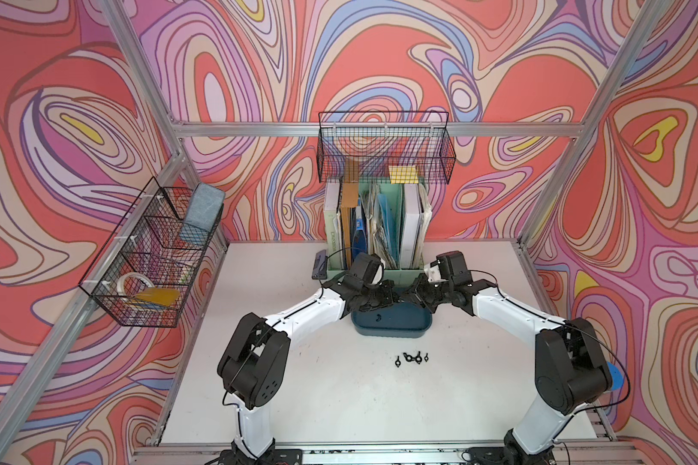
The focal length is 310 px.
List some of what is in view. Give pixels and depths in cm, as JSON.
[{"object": "white binder", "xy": [411, 213], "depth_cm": 93.7}]
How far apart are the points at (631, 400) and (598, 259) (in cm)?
36.7
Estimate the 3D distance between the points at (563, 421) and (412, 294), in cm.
40.0
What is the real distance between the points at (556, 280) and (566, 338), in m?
0.648
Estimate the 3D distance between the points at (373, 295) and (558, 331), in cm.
39.4
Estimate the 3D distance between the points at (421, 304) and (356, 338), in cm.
24.8
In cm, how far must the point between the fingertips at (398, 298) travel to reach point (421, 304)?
7.8
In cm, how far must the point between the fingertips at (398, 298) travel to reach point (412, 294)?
9.1
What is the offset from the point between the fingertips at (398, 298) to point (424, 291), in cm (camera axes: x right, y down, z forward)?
5.8, -2.6, -8.0
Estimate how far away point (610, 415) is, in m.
0.858
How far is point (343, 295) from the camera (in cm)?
66.0
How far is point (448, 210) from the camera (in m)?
1.167
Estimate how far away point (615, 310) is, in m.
0.816
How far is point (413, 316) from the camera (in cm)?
100.4
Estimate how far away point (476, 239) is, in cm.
127.4
